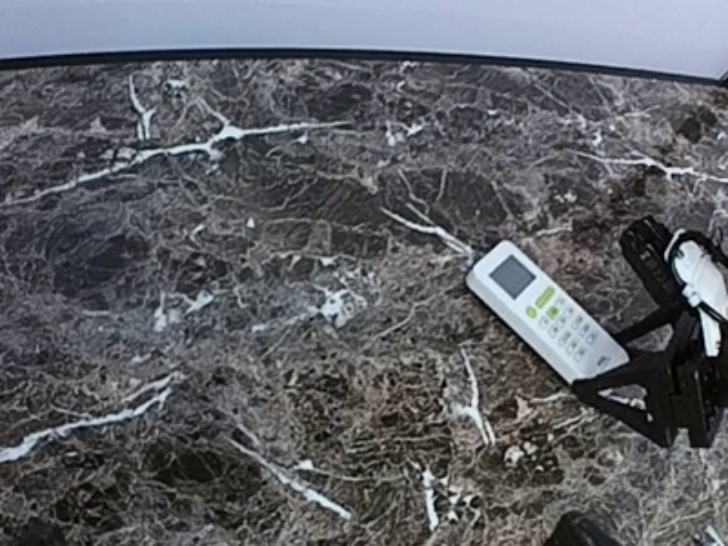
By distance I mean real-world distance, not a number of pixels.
The segment joining the point at 173,273 and the point at 557,91 has a length of 45.6 centimeters.
Along the camera's viewing axis, the point at 566,388 is 44.9 centimeters out.
The range from the camera to the point at 144,426 is 34.4 centimeters.
